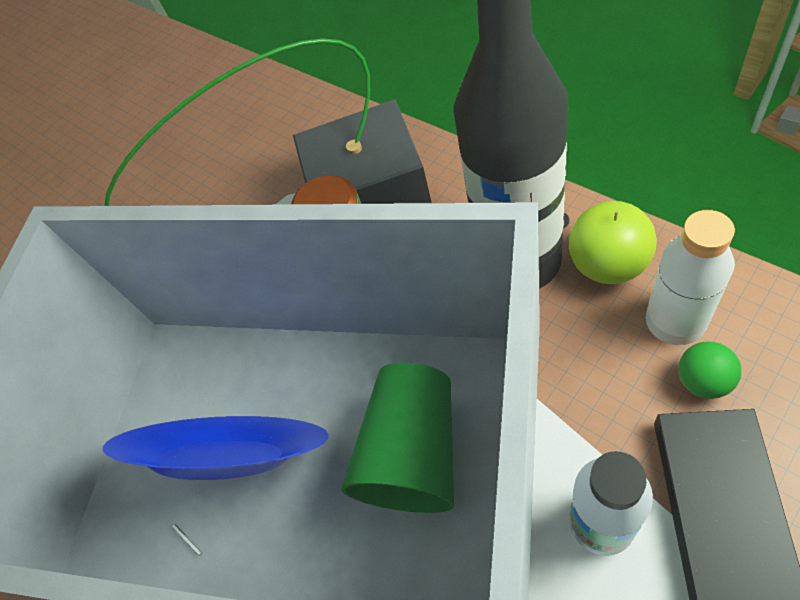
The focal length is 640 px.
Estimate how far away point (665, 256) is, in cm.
45.5
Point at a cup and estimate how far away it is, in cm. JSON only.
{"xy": [405, 442], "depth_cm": 43.5}
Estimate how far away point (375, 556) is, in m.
0.474
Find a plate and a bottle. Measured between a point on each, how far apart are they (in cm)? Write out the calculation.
Plate: at (216, 446), depth ≈ 49.8 cm
Bottle: at (691, 279), depth ≈ 44.0 cm
Difference across the image ≈ 36.7 cm
Depth difference = 49.8 - 44.0 = 5.8 cm
Distance = √(difference across the image² + depth difference²) = √(36.7² + 5.8²) = 37.2 cm
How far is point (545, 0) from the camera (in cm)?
209.3
